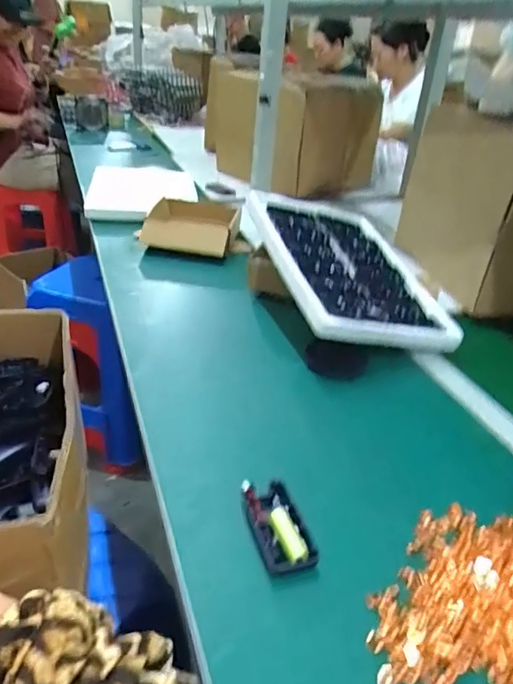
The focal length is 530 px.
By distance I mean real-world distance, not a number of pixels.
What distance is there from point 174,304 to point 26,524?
0.459 m

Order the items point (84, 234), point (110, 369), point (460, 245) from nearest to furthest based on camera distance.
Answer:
1. point (460, 245)
2. point (110, 369)
3. point (84, 234)

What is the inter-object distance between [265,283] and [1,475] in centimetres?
48.0

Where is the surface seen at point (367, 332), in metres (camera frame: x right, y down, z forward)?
(0.143, -0.012, 0.681)

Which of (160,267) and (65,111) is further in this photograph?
(65,111)

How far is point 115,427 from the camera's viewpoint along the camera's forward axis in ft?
4.566

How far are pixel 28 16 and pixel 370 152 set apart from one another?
1164mm

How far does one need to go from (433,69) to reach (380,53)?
3.499 feet

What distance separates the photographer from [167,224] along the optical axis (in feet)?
3.407

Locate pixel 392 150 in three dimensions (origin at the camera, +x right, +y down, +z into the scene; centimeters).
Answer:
(41.1, -57.9, 160.0)

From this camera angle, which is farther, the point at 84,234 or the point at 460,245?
the point at 84,234

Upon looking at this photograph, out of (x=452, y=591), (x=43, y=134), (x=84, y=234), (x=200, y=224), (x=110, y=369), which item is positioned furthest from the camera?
(x=84, y=234)

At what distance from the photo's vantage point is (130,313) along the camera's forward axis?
2.607 feet

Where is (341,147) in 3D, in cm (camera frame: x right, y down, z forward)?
(22.2, -50.6, 137.7)

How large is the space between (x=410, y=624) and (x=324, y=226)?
2.110 feet

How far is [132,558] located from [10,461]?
21.6 centimetres

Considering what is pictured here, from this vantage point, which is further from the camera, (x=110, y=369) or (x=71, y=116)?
(x=71, y=116)

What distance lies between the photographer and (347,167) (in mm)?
1418

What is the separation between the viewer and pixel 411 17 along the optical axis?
2000 millimetres

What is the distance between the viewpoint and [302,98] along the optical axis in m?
1.218

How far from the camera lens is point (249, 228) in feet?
3.406

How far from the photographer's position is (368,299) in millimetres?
758

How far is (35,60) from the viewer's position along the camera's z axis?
7.029 ft
